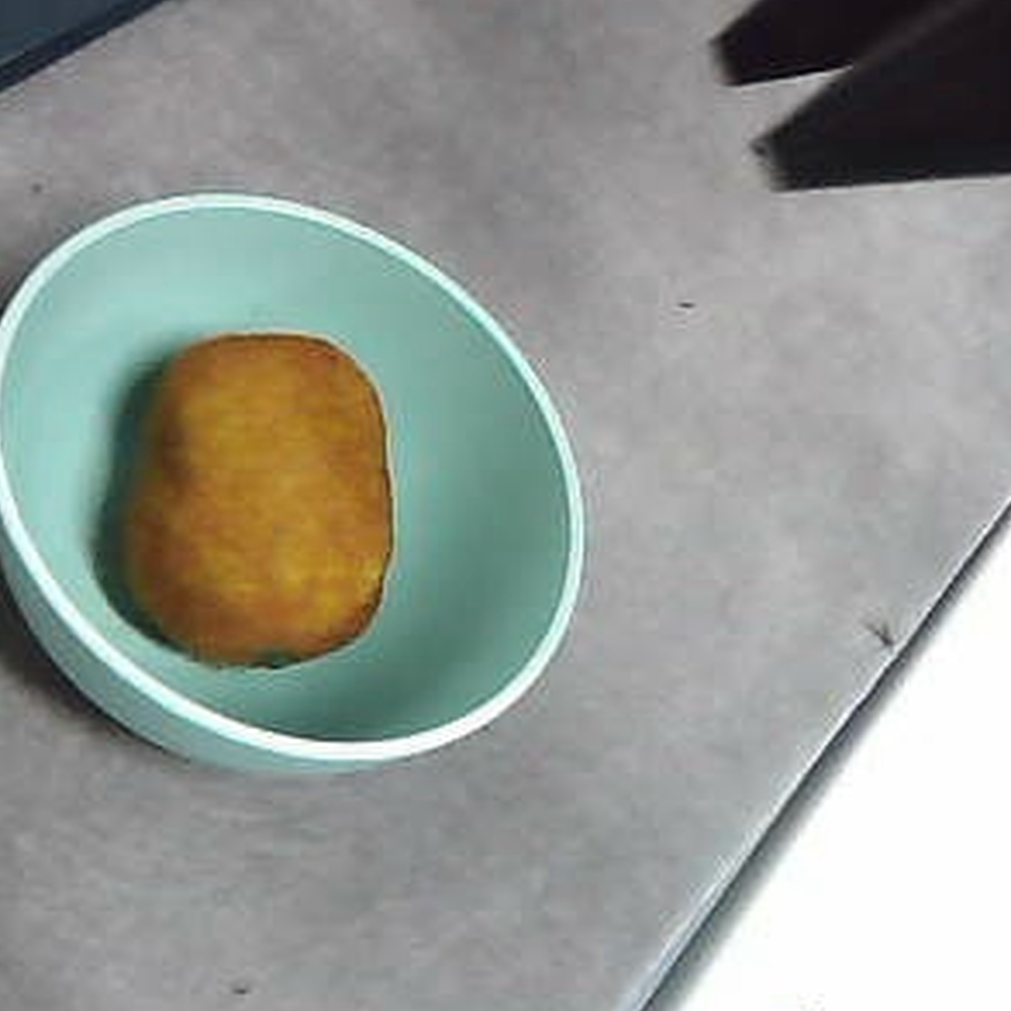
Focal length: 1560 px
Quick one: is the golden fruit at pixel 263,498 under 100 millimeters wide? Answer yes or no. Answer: Yes.
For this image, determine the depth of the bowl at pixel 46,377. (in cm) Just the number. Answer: 30.6
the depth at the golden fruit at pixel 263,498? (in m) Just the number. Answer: 0.305
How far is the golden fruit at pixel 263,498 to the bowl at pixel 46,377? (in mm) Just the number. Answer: 49
